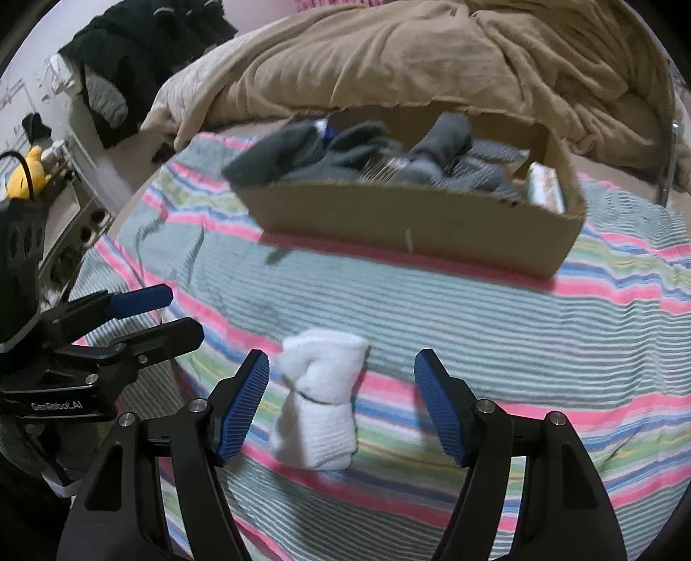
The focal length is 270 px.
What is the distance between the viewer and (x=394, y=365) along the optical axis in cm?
15.2

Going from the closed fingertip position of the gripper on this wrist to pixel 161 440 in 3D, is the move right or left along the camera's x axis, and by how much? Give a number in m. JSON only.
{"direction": "left", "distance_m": 0.058}

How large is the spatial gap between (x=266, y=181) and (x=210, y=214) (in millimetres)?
163

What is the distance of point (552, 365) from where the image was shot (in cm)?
12.0

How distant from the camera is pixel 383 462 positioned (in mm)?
138

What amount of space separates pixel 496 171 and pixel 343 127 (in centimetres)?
15.8

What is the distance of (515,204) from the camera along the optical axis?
0.363ft

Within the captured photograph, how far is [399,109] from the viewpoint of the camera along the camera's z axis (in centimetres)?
20.0

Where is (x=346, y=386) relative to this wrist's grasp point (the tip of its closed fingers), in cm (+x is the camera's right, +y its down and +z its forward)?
(0.2, 2.2, 1.3)

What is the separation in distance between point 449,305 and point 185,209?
1.175ft

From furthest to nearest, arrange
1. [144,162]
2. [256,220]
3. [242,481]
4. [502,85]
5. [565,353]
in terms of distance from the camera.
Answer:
[144,162] → [502,85] → [256,220] → [242,481] → [565,353]

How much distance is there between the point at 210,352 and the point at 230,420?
157 mm

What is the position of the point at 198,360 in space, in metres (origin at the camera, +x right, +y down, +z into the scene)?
(-0.127, 0.069, 0.205)

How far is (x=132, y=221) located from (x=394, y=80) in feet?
1.538

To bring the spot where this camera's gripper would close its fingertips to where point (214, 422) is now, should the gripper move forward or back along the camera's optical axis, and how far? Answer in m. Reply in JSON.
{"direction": "back", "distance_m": 0.061}

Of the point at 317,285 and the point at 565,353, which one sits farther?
the point at 317,285

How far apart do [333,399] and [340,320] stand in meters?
0.053

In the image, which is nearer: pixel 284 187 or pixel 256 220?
pixel 284 187

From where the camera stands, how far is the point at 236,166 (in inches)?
6.10

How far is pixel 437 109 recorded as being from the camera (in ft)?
0.609

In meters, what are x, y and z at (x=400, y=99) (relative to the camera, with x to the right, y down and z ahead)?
(0.099, -0.307, 0.361)

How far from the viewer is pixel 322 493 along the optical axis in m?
0.138

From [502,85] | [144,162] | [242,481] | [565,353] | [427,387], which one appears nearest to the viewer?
[427,387]

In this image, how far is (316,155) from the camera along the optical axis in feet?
0.601

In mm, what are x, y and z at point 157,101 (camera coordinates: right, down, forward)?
(-521, -515, 484)

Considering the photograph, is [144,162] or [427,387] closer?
[427,387]

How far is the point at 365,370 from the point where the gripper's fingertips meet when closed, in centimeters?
4.0
